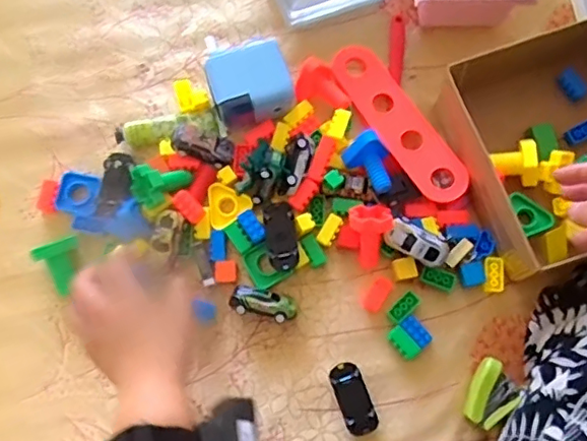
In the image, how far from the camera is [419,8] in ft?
2.03

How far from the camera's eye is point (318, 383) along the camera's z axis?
570 mm

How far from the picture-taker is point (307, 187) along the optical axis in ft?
1.91

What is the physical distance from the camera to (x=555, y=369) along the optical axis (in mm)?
499

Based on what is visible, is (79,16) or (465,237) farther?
(79,16)

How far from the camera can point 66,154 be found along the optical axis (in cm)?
61.6

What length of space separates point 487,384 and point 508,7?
1.189 ft

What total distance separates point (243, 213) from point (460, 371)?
26.1 cm

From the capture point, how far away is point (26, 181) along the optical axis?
0.61 meters

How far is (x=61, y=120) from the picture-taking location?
0.63 m

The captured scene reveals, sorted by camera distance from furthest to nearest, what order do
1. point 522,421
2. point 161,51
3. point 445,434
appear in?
point 161,51, point 445,434, point 522,421

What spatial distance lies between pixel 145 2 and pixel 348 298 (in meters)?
0.39

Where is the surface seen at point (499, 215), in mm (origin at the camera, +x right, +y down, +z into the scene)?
(191, -4, 543)

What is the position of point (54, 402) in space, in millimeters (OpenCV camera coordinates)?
(-231, 176, 567)

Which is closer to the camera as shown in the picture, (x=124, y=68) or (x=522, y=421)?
(x=522, y=421)

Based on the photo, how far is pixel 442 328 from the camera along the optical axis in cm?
57.4

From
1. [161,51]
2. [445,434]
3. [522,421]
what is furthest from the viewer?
[161,51]

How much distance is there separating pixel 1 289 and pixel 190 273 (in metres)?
0.20

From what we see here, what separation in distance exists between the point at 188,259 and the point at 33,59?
29.1 cm

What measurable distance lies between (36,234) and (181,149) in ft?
0.57

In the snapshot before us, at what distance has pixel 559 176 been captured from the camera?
48.7 centimetres

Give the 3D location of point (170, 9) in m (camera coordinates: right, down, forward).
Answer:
(-0.136, -0.232, 0.647)

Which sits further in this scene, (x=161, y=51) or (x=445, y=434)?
(x=161, y=51)
